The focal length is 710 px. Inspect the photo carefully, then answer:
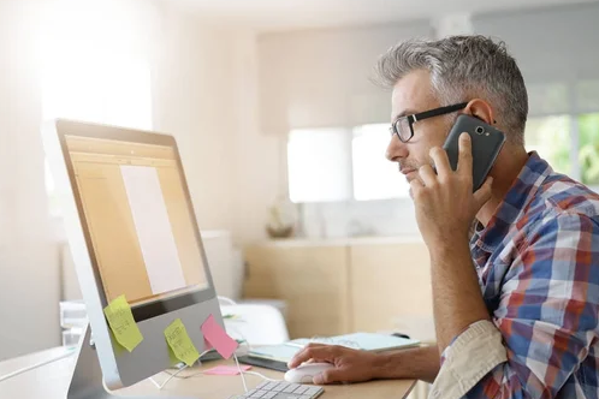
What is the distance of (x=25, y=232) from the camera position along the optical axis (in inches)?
139

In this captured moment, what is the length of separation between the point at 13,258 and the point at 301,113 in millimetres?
2520

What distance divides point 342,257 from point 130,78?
6.01 feet

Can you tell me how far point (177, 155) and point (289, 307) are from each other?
358 cm

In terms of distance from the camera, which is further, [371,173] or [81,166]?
[371,173]

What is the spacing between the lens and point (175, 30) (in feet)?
16.1

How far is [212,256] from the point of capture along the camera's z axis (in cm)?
435

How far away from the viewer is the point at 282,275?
4.99 meters

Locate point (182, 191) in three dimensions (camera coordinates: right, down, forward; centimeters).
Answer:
(-25, -2, 151)

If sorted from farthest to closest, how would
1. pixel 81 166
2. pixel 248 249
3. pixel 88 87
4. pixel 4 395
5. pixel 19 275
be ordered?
pixel 248 249 > pixel 88 87 > pixel 19 275 > pixel 4 395 > pixel 81 166

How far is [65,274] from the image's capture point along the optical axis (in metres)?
3.70

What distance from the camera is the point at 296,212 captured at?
5.50 m

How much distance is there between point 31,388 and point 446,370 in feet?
3.04

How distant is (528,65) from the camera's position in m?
4.93

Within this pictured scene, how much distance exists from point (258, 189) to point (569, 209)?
461 cm

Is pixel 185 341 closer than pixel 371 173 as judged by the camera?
Yes

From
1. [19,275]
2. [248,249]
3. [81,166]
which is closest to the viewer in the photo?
[81,166]

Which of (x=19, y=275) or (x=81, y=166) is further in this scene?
(x=19, y=275)

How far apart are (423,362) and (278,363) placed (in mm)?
329

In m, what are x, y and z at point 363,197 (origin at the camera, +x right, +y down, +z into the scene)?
(0.49, -0.01, 5.39)

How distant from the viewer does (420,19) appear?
17.1 feet

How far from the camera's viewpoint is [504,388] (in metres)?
0.96

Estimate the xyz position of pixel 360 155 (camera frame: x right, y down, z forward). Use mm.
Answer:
(466, -336, 5405)
